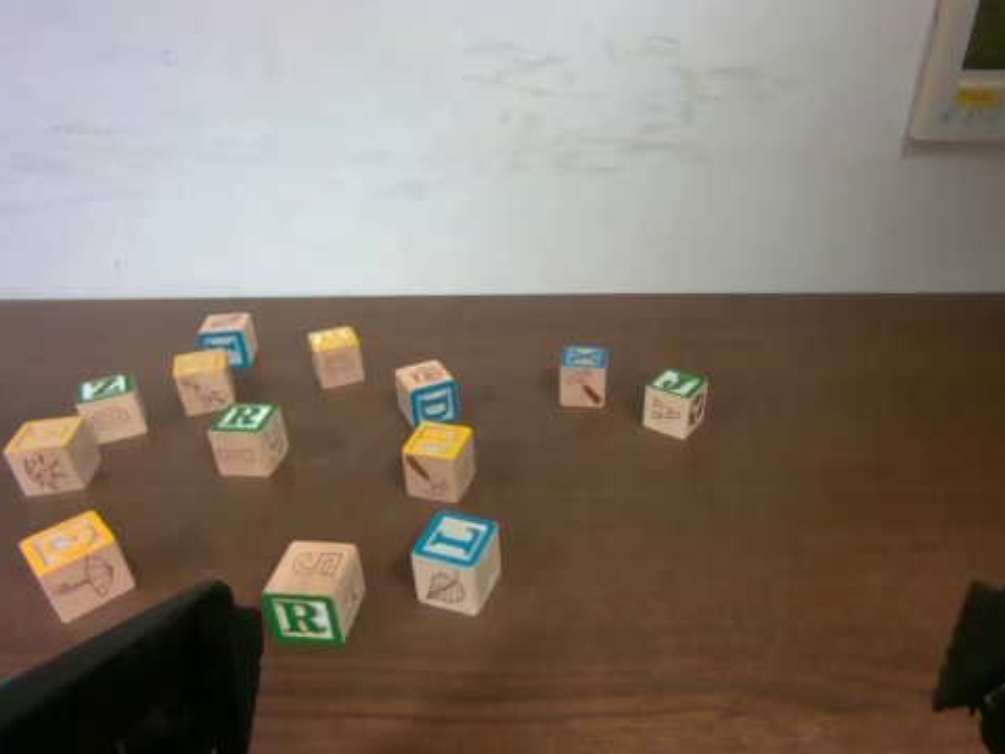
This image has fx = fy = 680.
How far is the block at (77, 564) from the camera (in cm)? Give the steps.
True size ~ 4.2 cm
Edge pixels: (57, 523), (98, 606)
Size in pixels = sqrt((98 - 57)**2 + (606 - 523)**2) = 93 px
Depth = focal length * true size / size in pixels = 680 * 4.2 / 93 = 30.7 cm
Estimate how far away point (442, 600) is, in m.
0.31
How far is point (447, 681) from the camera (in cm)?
27.8
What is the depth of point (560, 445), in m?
0.43
